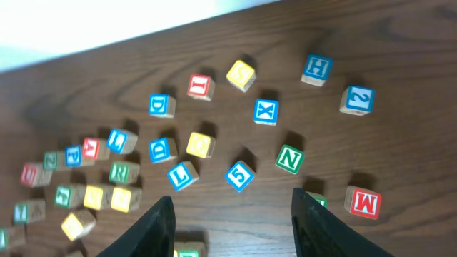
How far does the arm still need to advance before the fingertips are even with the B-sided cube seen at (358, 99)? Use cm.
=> 20.5 cm
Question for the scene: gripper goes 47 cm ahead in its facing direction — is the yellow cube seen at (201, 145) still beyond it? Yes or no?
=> No
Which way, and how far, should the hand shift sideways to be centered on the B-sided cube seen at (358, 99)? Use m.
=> 0.163 m to the right
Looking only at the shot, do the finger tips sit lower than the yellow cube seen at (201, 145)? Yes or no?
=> Yes
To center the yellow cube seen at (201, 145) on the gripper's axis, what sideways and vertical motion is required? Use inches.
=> 1.4 in to the left, then 3.5 in down
